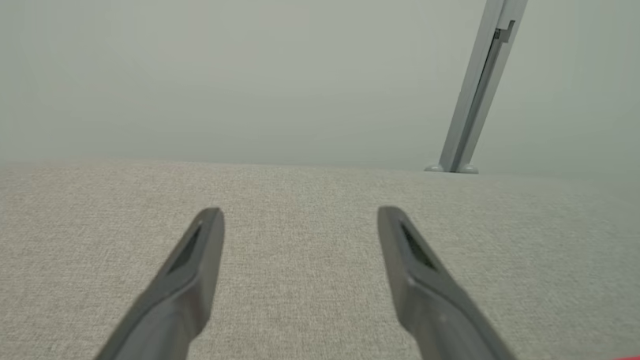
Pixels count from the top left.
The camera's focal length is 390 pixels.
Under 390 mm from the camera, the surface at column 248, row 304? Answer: yes
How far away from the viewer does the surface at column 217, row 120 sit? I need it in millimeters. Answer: 671 mm
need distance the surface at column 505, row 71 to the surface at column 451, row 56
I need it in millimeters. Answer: 108 mm
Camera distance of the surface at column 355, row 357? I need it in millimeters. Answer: 201 mm
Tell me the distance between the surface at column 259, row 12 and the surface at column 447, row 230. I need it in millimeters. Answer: 454 mm
